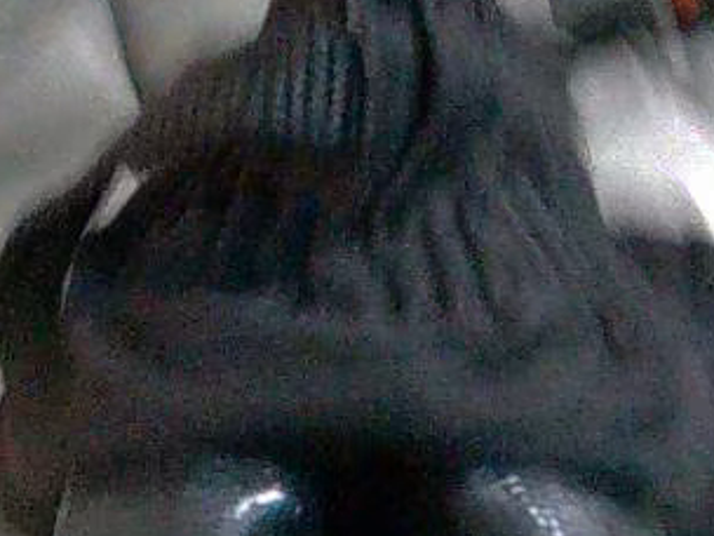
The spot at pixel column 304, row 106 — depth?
Roughly 8 cm
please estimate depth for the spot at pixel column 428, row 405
Roughly 7 cm
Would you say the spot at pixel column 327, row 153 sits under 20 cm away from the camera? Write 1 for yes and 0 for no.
1
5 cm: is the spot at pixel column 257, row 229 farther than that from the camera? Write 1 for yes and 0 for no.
1
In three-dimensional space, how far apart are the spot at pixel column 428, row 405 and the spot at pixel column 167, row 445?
Roughly 2 cm
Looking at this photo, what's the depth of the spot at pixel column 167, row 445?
Roughly 6 cm
